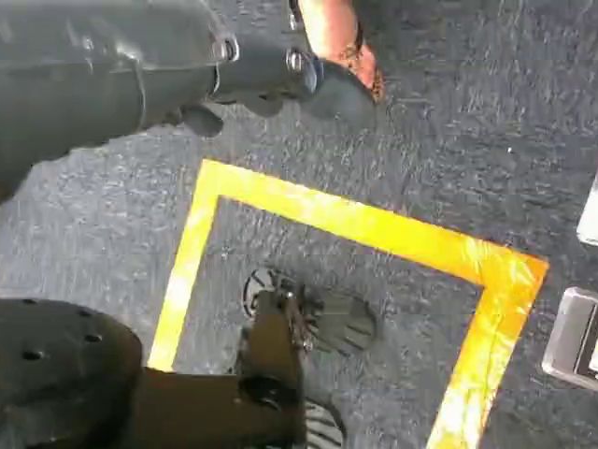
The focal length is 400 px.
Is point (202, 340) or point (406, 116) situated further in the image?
point (202, 340)

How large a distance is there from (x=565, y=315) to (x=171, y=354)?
2.245 ft

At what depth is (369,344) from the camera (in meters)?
0.637

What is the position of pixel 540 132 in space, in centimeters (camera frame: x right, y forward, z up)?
(32.0, 54.3, 12.2)

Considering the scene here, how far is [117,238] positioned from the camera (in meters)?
0.883

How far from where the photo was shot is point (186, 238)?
31.39 inches

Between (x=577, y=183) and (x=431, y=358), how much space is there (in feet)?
1.008

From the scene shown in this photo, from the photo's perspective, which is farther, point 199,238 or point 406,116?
point 199,238

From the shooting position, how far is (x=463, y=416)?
58.0 centimetres

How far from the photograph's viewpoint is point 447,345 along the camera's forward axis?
591 millimetres

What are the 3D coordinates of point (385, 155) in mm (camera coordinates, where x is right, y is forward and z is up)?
(133, 631, 107)

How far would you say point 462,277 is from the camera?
0.582 meters

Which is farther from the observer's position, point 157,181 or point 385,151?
point 157,181

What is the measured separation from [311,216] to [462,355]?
309 mm

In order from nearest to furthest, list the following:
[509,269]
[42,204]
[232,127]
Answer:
[509,269], [232,127], [42,204]

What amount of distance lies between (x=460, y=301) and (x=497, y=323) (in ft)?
0.178

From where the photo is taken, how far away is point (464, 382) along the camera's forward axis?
1.900 ft

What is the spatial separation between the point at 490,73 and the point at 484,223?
0.210 m

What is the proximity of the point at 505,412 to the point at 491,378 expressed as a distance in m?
0.047

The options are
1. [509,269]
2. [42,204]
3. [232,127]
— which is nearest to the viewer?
[509,269]

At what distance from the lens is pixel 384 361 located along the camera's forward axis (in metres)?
0.627

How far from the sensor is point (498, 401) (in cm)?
56.2

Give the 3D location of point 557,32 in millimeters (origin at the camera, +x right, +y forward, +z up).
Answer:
(339, 538, 253)
